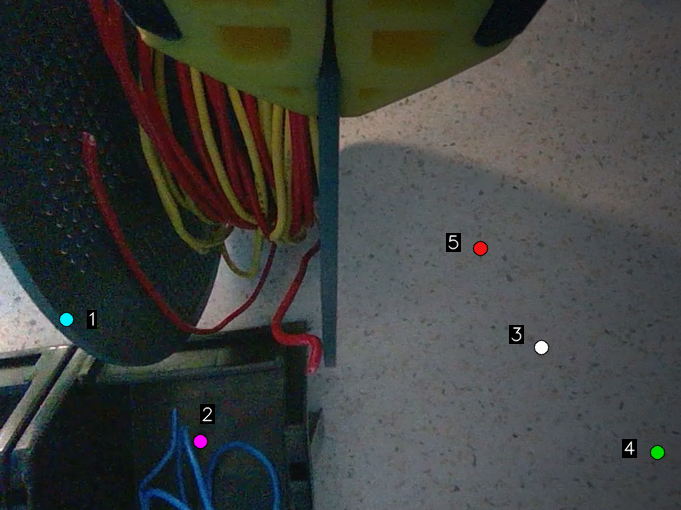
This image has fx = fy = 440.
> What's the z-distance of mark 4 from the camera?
roughly 241 mm
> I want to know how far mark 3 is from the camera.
roughly 249 mm
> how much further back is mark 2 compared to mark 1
roughly 126 mm
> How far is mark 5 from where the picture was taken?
roughly 256 mm
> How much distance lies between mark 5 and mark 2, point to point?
roughly 191 mm
